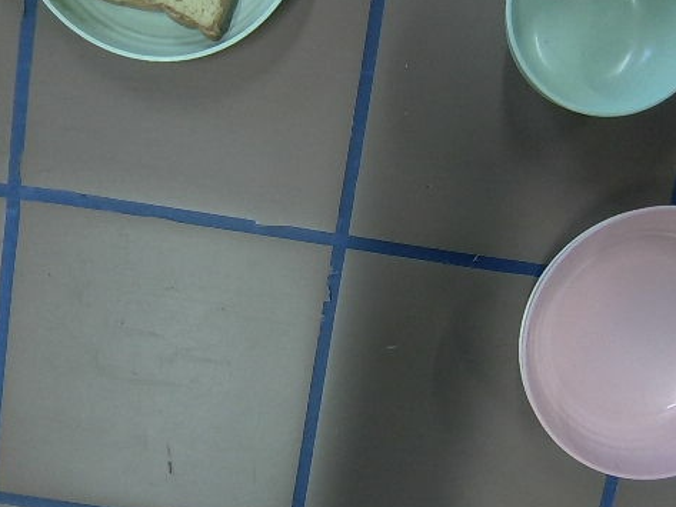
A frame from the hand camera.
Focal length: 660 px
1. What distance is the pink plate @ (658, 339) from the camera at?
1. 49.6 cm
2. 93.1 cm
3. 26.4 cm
1.
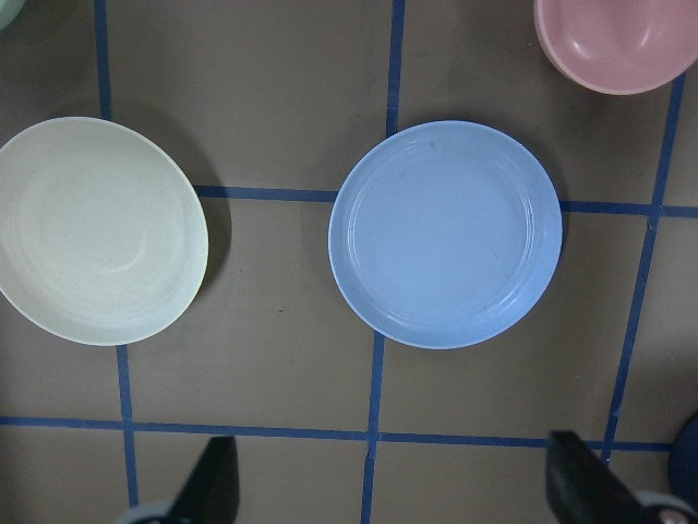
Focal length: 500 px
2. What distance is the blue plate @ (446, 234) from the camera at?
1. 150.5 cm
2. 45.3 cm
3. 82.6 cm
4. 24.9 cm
2.
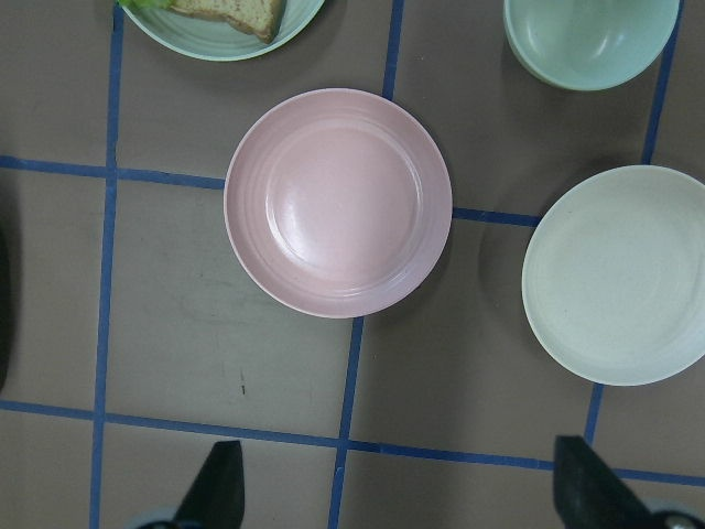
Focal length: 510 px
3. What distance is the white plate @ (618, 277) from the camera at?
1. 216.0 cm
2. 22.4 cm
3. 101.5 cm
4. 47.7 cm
4.
